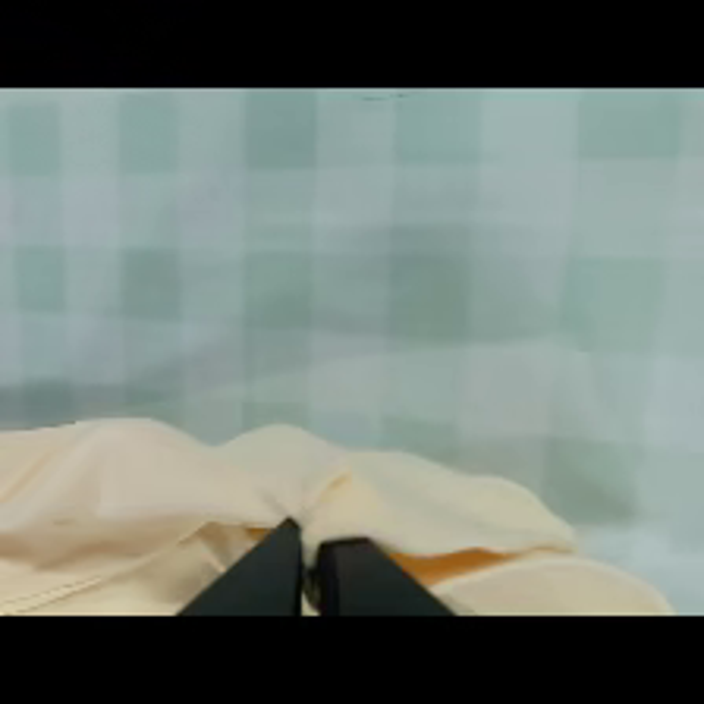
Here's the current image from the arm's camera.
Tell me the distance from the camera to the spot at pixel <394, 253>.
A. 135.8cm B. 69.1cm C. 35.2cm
C
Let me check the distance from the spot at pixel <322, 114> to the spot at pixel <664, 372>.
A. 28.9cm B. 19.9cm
B
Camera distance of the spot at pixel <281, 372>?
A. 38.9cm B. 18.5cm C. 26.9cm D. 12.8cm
A
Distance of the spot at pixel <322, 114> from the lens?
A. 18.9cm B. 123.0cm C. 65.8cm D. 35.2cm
D
